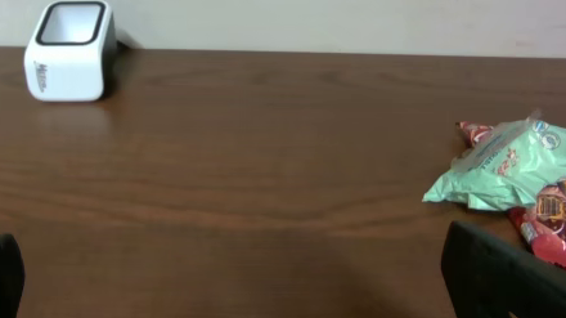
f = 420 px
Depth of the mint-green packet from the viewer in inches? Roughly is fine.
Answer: 13 inches
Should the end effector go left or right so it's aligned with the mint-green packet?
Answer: right
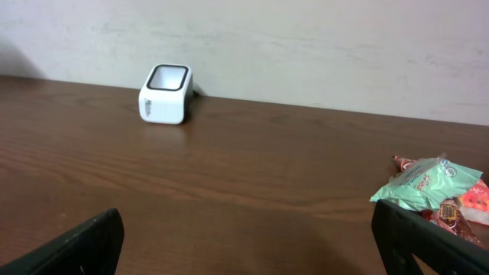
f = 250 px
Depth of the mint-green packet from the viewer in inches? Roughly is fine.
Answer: 13 inches
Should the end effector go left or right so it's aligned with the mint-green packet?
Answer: right
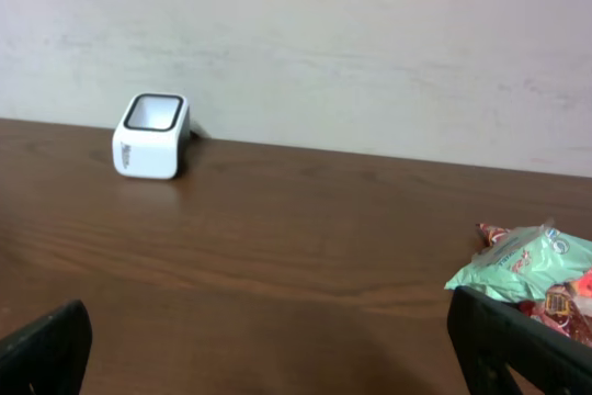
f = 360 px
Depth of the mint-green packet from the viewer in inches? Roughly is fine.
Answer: 12 inches
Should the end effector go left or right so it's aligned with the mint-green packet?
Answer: right
